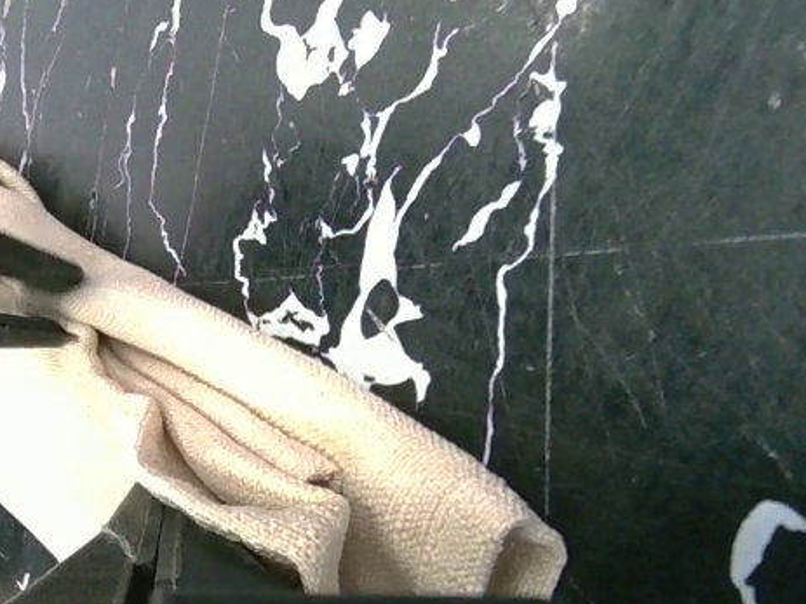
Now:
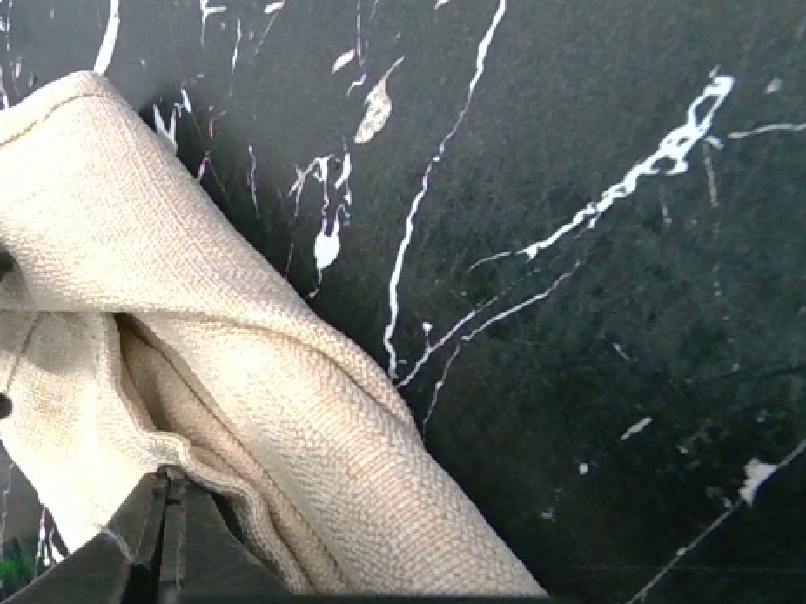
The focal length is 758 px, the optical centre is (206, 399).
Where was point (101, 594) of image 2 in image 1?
on the gripper
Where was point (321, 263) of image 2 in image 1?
[0, 89]
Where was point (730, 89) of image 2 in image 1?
out of view
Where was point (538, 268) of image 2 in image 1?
[56, 34]
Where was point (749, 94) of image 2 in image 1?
out of view
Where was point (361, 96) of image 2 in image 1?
out of view
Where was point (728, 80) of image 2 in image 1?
out of view
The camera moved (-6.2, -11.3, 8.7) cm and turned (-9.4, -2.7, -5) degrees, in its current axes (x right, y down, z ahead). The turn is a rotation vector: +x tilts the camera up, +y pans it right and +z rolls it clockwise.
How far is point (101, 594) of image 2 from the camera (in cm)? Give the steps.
Same point in image 1: it moves with the camera, so can't triangulate
Depth by eye ≈ 8.4 cm
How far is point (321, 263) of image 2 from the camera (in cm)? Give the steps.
Same point in image 1: (0, 89)
Lens distortion: small
Without the rotation = (0, 89) rotated by (9.4, 2.7, 5) degrees = (57, -81)
Shift in y = -81 - 263 = -344 px
Pixels from centre = -81 - 399 = -480 px
Depth = (focal length * move down - pixels from centre * move ahead) / shift = (758 * (-11.3) - (-480) * 8.7) / (-344) = (-8565.4 - (-4176)) / (-344) = -4389.4 / (-344) = 12.8 cm
